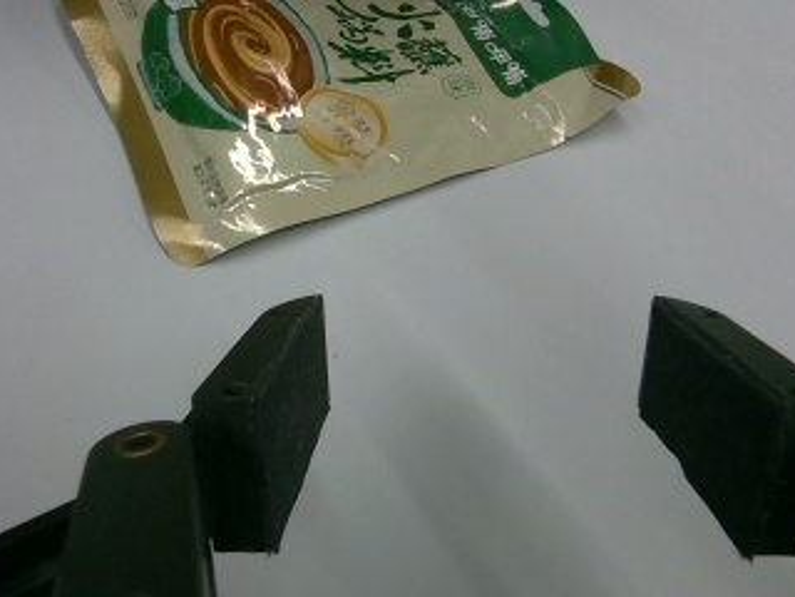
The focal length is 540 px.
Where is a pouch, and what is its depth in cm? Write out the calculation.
Pixel: (324, 75)
Edge pixels: (120, 133), (580, 133)
Size in the image = 580 − 120 = 460 px
Physical size ≈ 15.6 cm
Distance from the camera = focal length × physical size ÷ size in the image = 540 × 15.6 ÷ 460 = 18.3 cm
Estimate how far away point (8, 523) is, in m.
0.112
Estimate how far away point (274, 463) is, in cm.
7.2
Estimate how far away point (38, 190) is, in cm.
15.1
